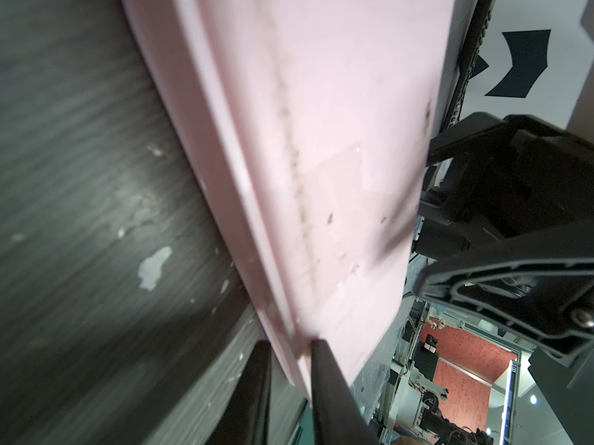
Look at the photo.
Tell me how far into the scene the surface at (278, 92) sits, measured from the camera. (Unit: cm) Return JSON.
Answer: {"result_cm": 4.7}
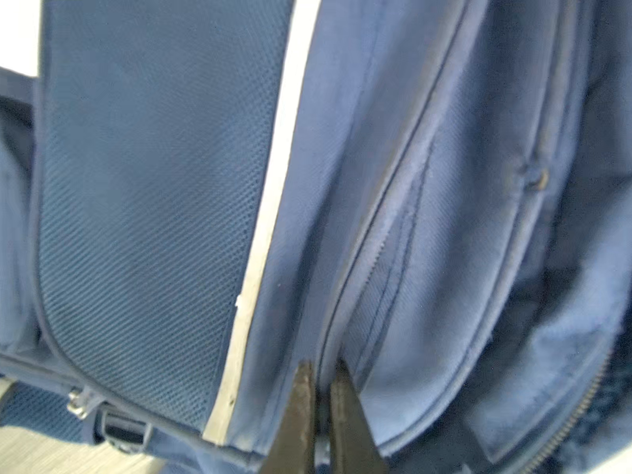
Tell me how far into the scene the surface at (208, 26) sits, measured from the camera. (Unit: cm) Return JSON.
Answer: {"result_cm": 8.5}
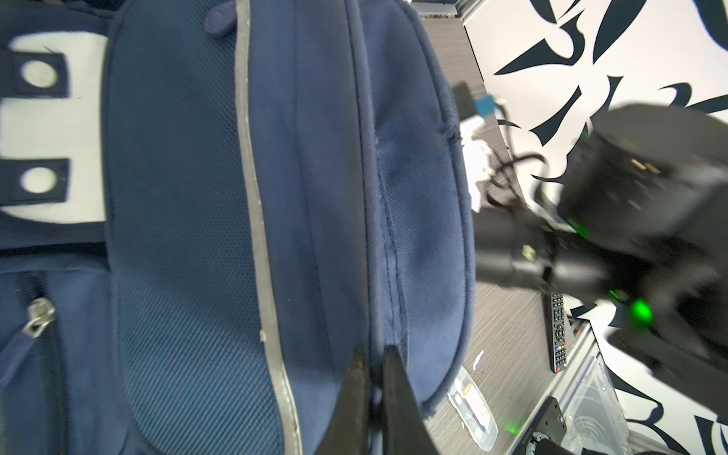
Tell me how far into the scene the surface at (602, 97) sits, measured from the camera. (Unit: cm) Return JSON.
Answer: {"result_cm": 45.2}
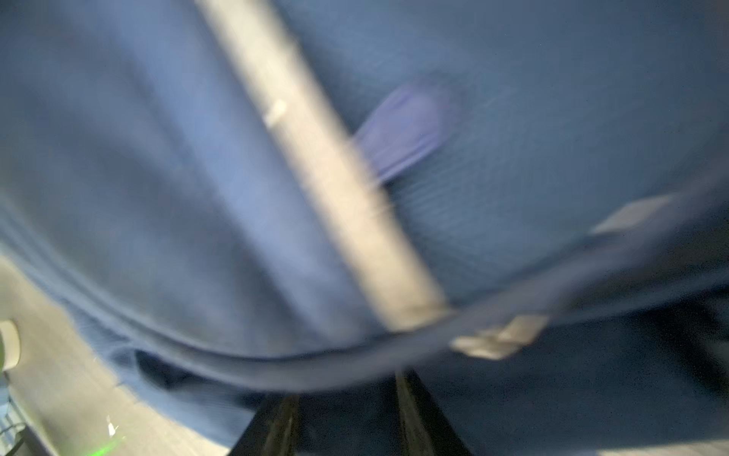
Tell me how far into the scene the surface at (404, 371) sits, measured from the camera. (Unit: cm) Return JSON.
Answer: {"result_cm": 8.4}
